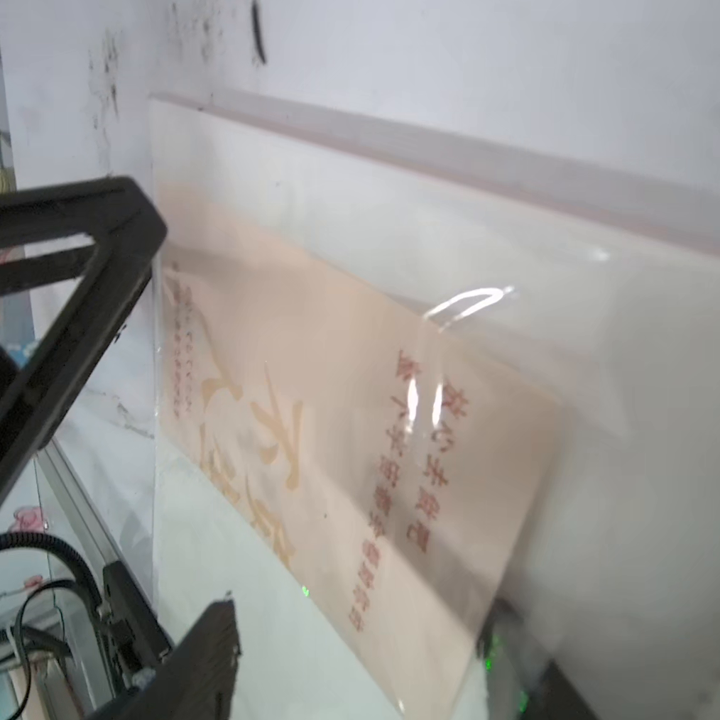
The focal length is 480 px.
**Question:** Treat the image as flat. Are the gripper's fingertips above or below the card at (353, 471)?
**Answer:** below

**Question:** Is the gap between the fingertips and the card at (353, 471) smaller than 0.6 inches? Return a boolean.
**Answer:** false

